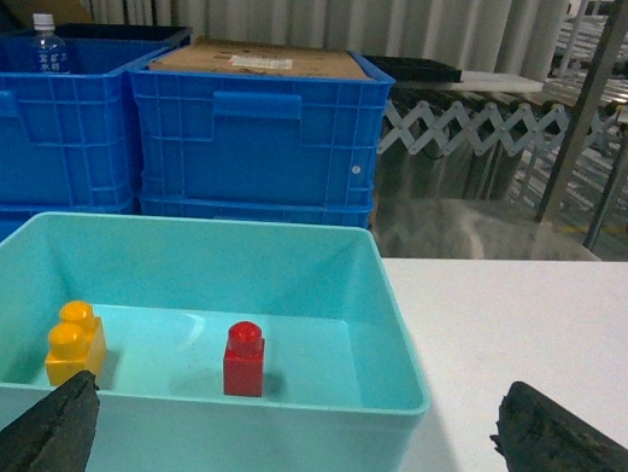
* **claw tip to the red block distance:** 26.5 centimetres
* **EE-frame vertical error the blue box:** down: 13.6 centimetres
* **the blue box left-right offset relative to the gripper:** left: 2.8 centimetres
* **distance from fingertips to the yellow brick:** 29.2 centimetres
* **fingers to the blue box forward along the tool axis:** 10.4 centimetres
